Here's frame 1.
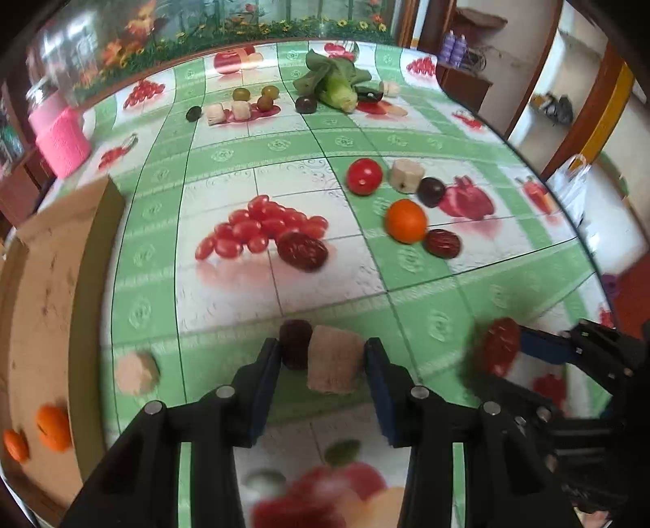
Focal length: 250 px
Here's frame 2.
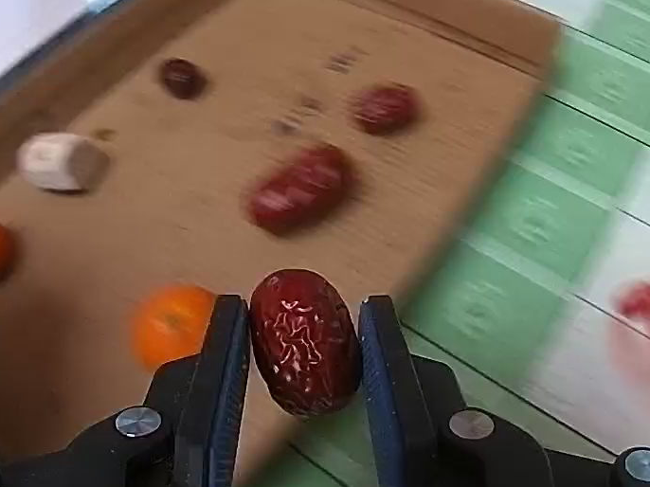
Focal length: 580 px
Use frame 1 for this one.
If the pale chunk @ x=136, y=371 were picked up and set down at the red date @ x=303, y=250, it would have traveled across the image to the right.
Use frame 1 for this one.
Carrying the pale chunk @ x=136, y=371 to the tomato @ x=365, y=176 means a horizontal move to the right in the frame.
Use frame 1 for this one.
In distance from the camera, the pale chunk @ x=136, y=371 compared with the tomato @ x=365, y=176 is closer.
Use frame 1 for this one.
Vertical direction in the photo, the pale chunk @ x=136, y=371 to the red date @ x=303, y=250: up.
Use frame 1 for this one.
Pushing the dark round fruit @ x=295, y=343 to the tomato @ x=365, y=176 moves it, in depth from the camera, farther
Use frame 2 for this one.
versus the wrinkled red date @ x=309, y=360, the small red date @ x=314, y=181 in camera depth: farther
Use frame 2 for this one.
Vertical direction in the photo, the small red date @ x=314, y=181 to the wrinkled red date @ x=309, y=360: down.
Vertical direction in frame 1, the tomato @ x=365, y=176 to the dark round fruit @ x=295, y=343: down.
